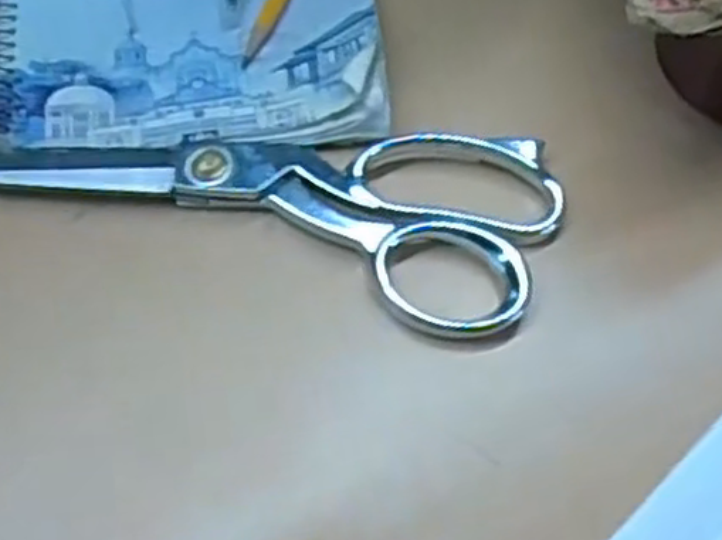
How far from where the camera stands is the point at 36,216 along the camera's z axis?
0.359m

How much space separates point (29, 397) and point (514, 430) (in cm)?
15.7

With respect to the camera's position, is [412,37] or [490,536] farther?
[412,37]

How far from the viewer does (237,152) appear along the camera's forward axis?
35.5 cm

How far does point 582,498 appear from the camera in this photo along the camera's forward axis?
0.313 m

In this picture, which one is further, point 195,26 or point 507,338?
point 195,26

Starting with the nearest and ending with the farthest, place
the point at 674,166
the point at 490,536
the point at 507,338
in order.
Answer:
the point at 490,536, the point at 507,338, the point at 674,166

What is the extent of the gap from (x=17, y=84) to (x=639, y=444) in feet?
0.831

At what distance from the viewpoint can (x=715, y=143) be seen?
0.381 metres

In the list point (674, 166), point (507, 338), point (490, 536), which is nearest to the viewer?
point (490, 536)

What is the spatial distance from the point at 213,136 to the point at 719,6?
6.85 inches

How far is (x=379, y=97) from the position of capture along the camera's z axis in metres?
0.363

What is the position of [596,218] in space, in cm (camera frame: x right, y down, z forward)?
(8.3, -1.8, 36.6)

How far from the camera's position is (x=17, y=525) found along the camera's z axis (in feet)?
1.026

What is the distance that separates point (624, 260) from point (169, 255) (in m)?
0.159

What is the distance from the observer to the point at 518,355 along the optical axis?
33.7 centimetres

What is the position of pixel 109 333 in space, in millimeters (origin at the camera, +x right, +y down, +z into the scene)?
(-86, 22, 346)

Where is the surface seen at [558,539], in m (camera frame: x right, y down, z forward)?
(0.058, 0.079, 0.307)

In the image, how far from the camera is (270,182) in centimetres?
35.1

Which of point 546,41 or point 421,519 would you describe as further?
point 546,41

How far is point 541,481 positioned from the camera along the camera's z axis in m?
0.316

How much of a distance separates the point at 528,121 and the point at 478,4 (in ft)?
0.201

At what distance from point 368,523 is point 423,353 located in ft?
0.192
